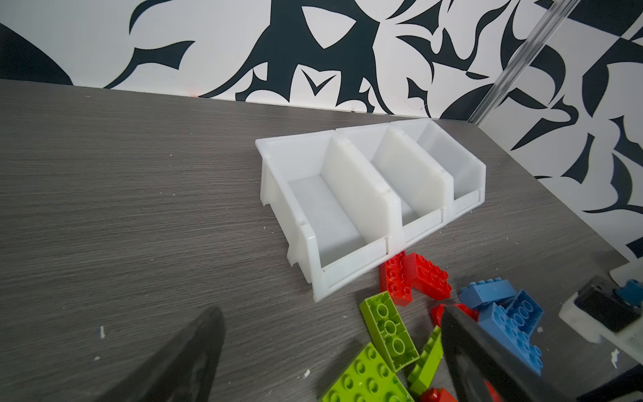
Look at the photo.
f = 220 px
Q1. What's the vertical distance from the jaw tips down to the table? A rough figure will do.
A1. 155 millimeters

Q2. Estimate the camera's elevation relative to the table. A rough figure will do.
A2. 255 millimeters

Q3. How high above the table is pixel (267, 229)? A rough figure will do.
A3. 0 millimeters

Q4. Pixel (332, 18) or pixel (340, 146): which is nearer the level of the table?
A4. Pixel (340, 146)

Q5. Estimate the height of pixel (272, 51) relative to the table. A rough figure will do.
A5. 89 millimeters

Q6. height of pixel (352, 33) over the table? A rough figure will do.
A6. 149 millimeters

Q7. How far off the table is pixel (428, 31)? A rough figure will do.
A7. 189 millimeters

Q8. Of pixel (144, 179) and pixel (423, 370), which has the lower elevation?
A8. Pixel (144, 179)

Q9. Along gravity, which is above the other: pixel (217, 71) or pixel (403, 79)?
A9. Pixel (403, 79)

